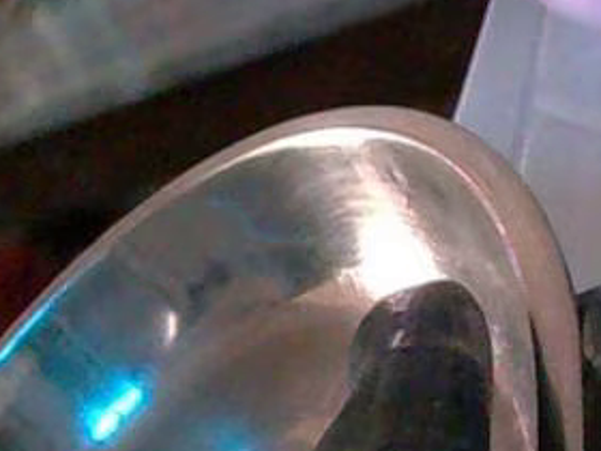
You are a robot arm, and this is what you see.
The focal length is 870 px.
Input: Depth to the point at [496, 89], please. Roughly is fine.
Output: 32cm or so.
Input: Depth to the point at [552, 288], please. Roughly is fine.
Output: 9cm or so.
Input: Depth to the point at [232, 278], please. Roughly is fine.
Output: 19cm or so.
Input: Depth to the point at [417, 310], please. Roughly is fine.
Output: 8cm or so.
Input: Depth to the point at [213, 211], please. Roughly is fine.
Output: 18cm or so.
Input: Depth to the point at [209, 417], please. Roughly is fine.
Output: 19cm or so.
